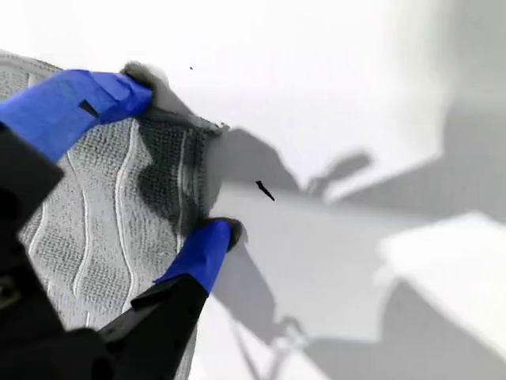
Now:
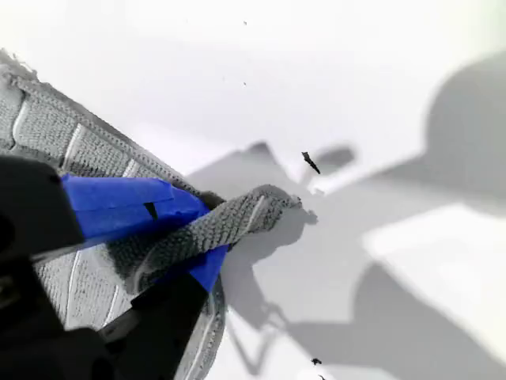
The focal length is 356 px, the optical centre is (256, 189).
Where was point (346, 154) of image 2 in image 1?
moved
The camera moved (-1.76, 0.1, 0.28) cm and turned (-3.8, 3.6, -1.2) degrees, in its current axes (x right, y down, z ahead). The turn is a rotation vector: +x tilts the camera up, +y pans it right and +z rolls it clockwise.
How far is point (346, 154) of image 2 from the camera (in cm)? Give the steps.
Same point in image 1: it moved, so can't triangulate
Depth ≈ 10.5 cm
